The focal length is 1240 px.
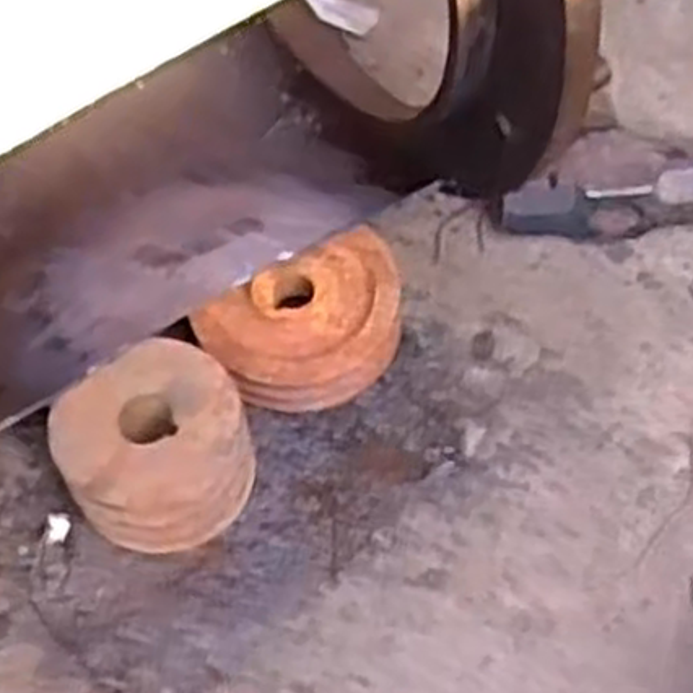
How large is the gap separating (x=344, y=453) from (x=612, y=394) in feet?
0.515

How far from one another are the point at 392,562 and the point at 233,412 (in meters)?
0.119

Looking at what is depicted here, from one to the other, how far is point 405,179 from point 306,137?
0.345 ft

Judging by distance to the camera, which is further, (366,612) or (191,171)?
(191,171)

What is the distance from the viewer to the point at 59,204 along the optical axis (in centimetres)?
78.1

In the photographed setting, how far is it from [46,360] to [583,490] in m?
0.294

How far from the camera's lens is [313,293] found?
2.305 ft

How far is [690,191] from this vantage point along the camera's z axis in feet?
2.358

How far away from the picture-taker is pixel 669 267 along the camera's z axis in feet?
2.439

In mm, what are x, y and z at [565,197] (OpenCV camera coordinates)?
(126, -86, 720)

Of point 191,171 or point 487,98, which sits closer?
point 487,98

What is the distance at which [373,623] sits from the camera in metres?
0.650

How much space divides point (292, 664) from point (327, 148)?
0.314m

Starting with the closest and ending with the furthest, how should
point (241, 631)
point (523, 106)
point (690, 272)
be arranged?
1. point (523, 106)
2. point (241, 631)
3. point (690, 272)

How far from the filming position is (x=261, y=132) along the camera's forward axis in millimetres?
788

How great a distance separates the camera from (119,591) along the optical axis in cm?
65.1

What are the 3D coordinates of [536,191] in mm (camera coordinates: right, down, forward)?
(109, -89, 719)

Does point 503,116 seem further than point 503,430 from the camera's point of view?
No

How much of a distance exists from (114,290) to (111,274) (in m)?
0.011

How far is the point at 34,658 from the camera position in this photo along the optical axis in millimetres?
639

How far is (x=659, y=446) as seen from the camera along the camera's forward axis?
688 millimetres

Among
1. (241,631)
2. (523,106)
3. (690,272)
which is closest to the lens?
(523,106)

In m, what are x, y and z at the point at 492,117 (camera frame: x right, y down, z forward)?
(0.070, -0.110, 0.607)
